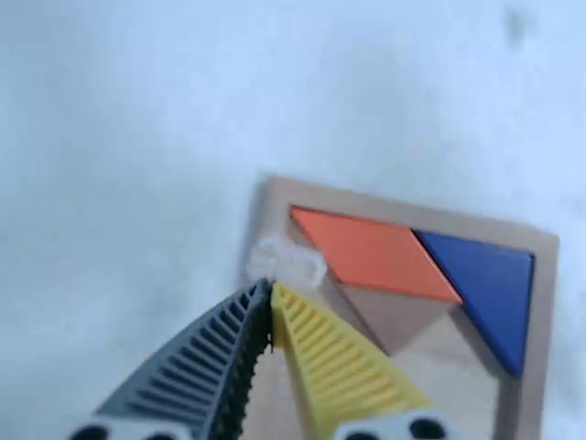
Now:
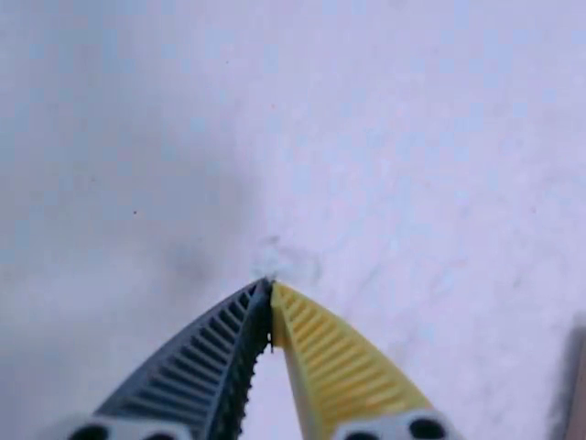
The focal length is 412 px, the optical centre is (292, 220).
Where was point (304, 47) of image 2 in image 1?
[210, 51]
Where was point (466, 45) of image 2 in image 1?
[352, 33]
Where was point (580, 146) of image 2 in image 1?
[466, 107]
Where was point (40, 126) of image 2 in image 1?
out of view
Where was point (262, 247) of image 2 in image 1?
[191, 229]
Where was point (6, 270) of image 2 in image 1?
out of view
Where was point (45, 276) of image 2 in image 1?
out of view
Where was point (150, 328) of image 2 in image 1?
[95, 315]
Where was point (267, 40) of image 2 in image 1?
[177, 49]
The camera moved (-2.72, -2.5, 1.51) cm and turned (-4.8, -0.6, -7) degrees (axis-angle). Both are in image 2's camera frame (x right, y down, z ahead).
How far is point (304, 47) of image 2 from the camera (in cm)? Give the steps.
In image 1: (210, 51)
Lens distortion: small
Without the rotation = (210, 51) rotated by (4.8, 0.6, 7) degrees = (235, 1)
Disparity in x = 235 − 304 = -69 px
Pixels from centre = 235 − 292 = -57 px
Depth = (focal length × move right − pixels from centre × move ahead) / disparity = (412 × (-2.72) − (-57) × 1.51) / (-69) = (-1120.64 − (-86.07)) / (-69) = -1034.57 / (-69) = 15.0 cm
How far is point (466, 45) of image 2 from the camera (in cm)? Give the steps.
In image 1: (352, 33)
Lens distortion: small
Without the rotation = (352, 33) rotated by (4.8, 0.6, 7) degrees = (385, -1)
Disparity in x = 385 − 466 = -81 px
Pixels from centre = 385 − 292 = 93 px
Depth = (focal length × move right − pixels from centre × move ahead) / disparity = (412 × (-2.72) − 93 × 1.51) / (-81) = (-1120.64 − 140.43) / (-81) = -1261.07 / (-81) = 15.6 cm
